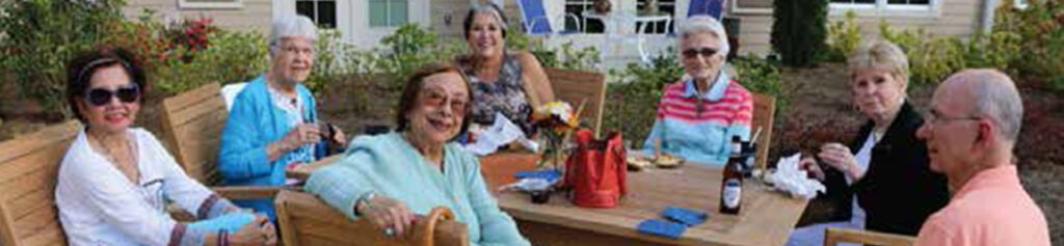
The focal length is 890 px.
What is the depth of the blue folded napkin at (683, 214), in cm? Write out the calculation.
Opposite edges: (661, 211), (705, 220)
Real size: about 11.9 cm
Apparent size = sqrt((705 - 661)^2 + (220 - 211)^2) = 45 px
Distance from the camera = focal length * real size / apparent size = 890 * 11.9 / 45 = 235.4 cm
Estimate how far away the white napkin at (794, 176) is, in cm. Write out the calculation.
Opposite edges: (780, 157), (811, 199)
Real size: about 15.1 cm
Apparent size = sqrt((811 - 780)^2 + (199 - 157)^2) = 52 px
Distance from the camera = focal length * real size / apparent size = 890 * 15.1 / 52 = 258.4 cm
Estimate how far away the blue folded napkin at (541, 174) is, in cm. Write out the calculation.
Opposite edges: (515, 174), (562, 174)
Real size: about 14.7 cm
Apparent size = 562 - 515 = 47 px
Distance from the camera = focal length * real size / apparent size = 890 * 14.7 / 47 = 278.4 cm
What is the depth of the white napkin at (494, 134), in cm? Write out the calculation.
Opposite edges: (464, 148), (518, 126)
Real size: about 21.2 cm
Apparent size = sqrt((518 - 464)^2 + (148 - 126)^2) = 58 px
Distance from the camera = focal length * real size / apparent size = 890 * 21.2 / 58 = 325.3 cm
